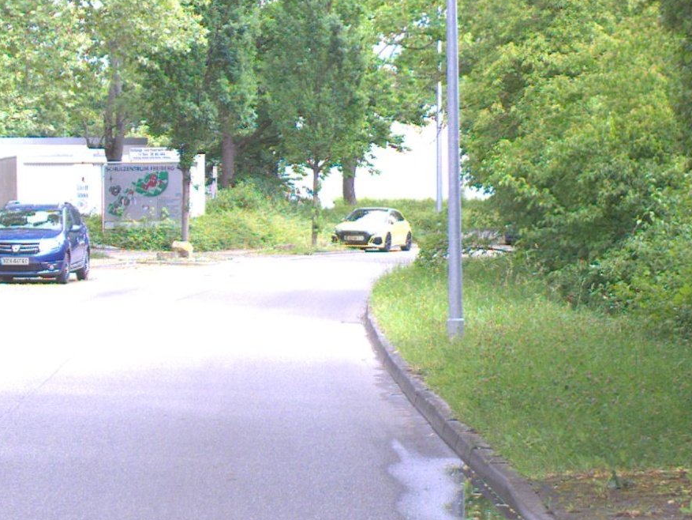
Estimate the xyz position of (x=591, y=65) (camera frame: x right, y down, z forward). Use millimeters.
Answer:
(2935, -2297, 32457)

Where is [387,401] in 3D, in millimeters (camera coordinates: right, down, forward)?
(332, 1149, 22180)

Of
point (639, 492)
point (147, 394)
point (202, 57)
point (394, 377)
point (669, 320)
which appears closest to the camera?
point (639, 492)

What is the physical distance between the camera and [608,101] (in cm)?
3286

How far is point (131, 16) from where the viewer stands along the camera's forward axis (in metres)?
64.6

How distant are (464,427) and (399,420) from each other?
69.0 inches

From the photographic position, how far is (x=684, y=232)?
1184 inches

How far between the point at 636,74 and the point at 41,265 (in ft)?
65.2

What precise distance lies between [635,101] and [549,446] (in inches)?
678

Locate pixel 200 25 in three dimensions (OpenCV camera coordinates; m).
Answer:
(-3.42, -5.45, 63.37)

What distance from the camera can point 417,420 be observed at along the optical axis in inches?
790

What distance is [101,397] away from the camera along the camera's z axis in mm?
21632

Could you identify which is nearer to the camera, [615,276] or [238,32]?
[615,276]

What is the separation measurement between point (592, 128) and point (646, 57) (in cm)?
161

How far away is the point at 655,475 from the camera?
1470cm

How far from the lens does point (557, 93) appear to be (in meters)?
33.8

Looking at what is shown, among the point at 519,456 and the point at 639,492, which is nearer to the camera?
the point at 639,492

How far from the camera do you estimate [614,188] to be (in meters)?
32.0

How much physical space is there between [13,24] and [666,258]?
29.8 metres

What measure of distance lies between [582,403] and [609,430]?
7.04ft

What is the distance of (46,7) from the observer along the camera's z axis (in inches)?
2325

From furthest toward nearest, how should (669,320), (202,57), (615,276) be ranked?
(202,57) > (615,276) > (669,320)
